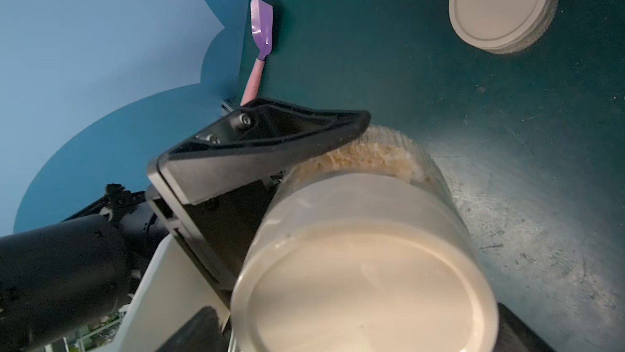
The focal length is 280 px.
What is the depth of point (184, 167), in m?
0.11
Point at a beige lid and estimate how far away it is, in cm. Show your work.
Position in the image: (365, 315)
Edge pixels: (237, 342), (468, 233)
Size in the image = √((468 - 237)² + (342 - 233)²) = 255 px
Actual size ≈ 7.7 cm
Distance from the camera = focal length · actual size / size in the image = 280 · 7.7 / 255 = 8.5 cm
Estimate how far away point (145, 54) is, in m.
0.56
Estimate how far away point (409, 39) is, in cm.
37.7
